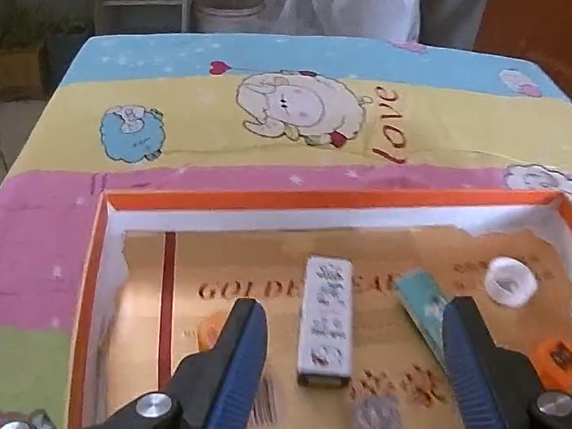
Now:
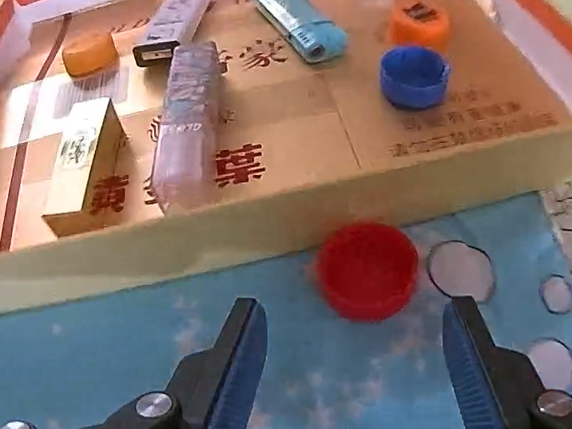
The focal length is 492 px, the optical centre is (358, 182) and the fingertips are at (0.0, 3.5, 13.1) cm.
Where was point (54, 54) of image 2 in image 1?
[169, 299]
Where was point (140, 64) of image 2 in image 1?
[302, 384]
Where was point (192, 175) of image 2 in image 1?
out of view
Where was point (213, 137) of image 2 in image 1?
out of view
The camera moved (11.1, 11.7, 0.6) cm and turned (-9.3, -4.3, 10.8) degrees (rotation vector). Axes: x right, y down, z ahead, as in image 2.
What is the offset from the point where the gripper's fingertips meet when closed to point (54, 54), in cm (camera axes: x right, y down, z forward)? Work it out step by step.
Match in image 1: (169, 299)
Lens distortion: too large to triangulate
Estimated depth ≈ 24.3 cm
Right of the camera ≈ -18.0 cm
Down from the camera ≈ -7.6 cm
From the fingertips = (right, down, depth) − fingertips = (-18.0, -7.6, 24.3) − (0.0, 3.5, 13.1) = (-18.0, -11.1, 11.2) cm
Between the fingers? no
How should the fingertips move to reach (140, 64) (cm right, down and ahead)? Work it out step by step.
Match in image 1: (302, 384)
Lens distortion: too large to triangulate
Estimated depth ≈ 21.8 cm
Right of the camera ≈ -10.6 cm
Down from the camera ≈ -5.8 cm
From the fingertips = (right, down, depth) − fingertips = (-10.6, -5.8, 21.8) − (0.0, 3.5, 13.1) = (-10.6, -9.3, 8.7) cm
Between the fingers? no
